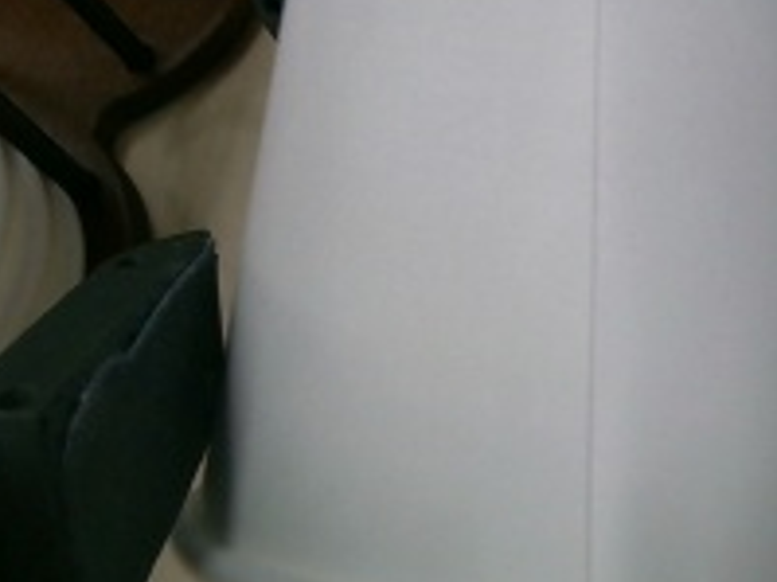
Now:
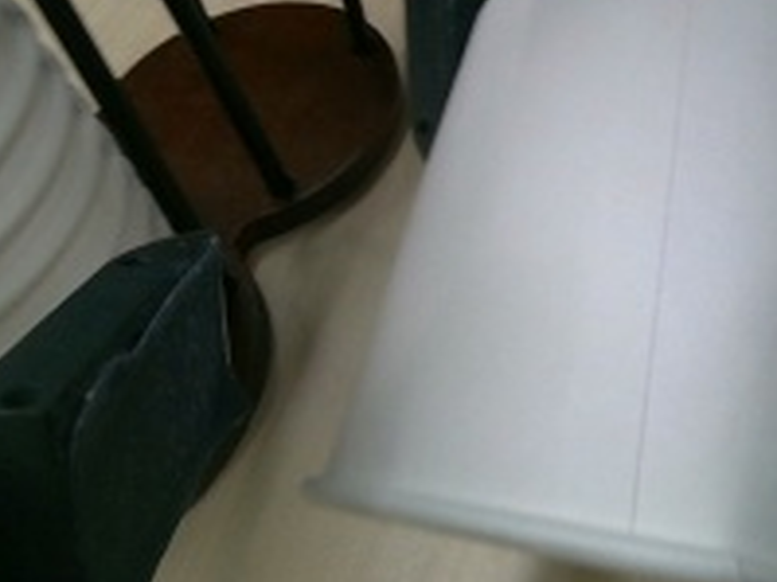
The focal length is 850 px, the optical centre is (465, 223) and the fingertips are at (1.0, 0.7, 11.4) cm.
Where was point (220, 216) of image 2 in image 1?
[71, 101]
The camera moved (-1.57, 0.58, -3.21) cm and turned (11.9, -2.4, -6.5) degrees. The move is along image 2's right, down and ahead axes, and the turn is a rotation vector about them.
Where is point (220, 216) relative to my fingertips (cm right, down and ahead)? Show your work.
In image 1: (71, 101)
Lens distortion: small
Corrected for the turn = (71, 101) rotated by (-11.9, 2.4, 6.5) degrees = (124, 238)
Disparity in x = 124 - 220 = -96 px
Pixels from centre = 124 - 465 = -341 px
Depth = (focal length * move right - pixels from centre * move ahead) / disparity = (850 * (-1.57) - (-341) * (-3.21)) / (-96) = (-1334.5 - 1094.61) / (-96) = -2429.11 / (-96) = 25.3 cm
Right of the camera = (x - centre x) * depth / focal length = (220 - 465) * 25.3 / 850 = -7.3 cm
Down from the camera = (y - centre y) * depth / focal length = (216 - 223) * 25.3 / 850 = -0.2 cm
Offset = (right, down, depth) - fingertips = (-7.3, -0.2, 25.3) - (1.0, 0.7, 11.4) = (-8.3, -0.9, 13.9) cm
Between the fingers? no
